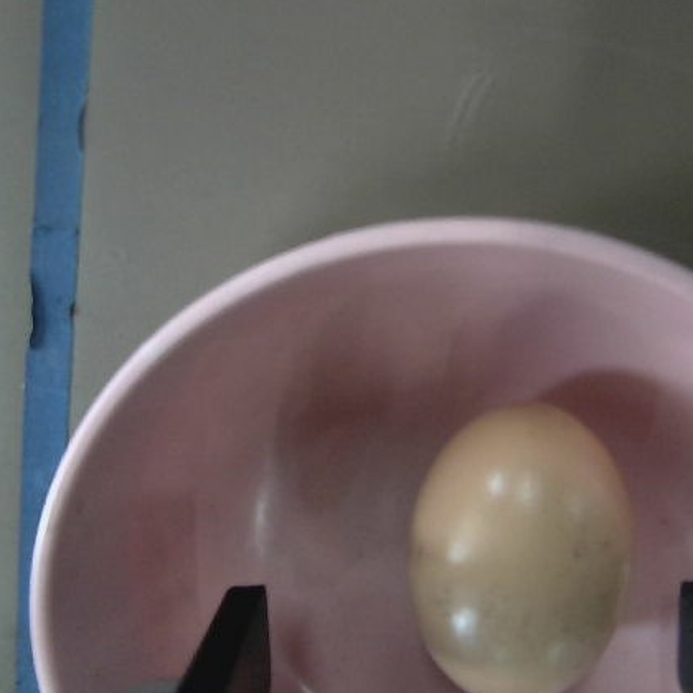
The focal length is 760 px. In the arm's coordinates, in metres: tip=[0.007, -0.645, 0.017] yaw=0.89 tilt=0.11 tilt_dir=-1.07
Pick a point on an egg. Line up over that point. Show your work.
Egg: at (522, 540)
Going straight down, the gripper lands at: (469, 610)
Gap right in the picture ≈ 0.008 m
Gap up in the picture ≈ 0.028 m
Picture right, in the arm's axes = (cos(yaw), sin(yaw)) = (cos(0.89), sin(0.89)) = (0.629, 0.777)
Picture up, in the arm's axes = (-sin(yaw), cos(yaw)) = (-0.777, 0.629)
Move = gap right × picture right + gap up × picture up = 0.008 × (0.629, 0.777) + 0.028 × (-0.777, 0.629) = (-0.017, 0.024) m
New position = tip + move = (0.007, -0.645) + (-0.017, 0.024) = (-0.010, -0.621) m
Length of the move = √((-0.017)² + 0.024²) = 0.029 m
Lined up to begin with (within 0.02 m)? 0.029 ≥ 0.02, so no
